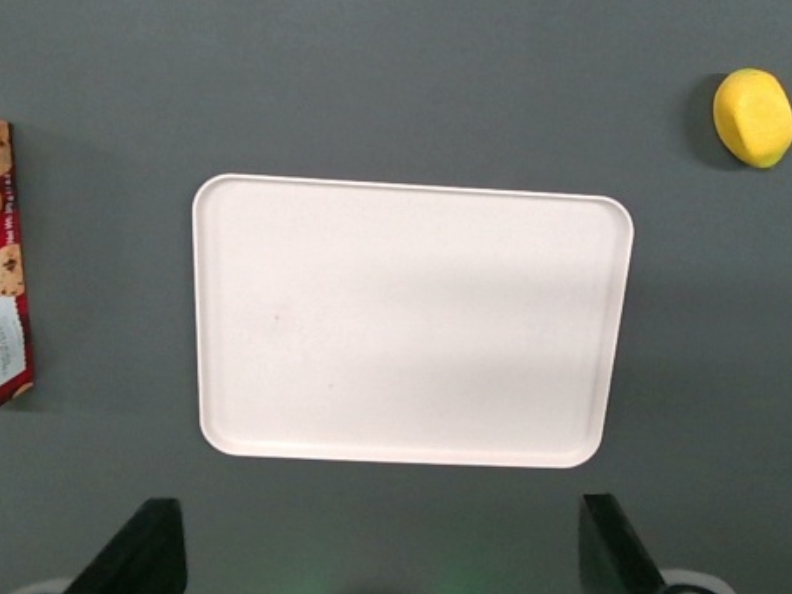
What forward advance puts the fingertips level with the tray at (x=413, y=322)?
Close to 15.2 inches.
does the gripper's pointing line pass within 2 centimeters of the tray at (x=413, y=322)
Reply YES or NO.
NO.
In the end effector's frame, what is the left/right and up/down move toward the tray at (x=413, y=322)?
Go 0.2 inches to the right and 1.8 inches down.
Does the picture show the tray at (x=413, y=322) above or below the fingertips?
In the picture, the tray at (x=413, y=322) is above the fingertips.
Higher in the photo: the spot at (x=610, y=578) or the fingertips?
In the photo, the fingertips appear higher than the spot at (x=610, y=578).
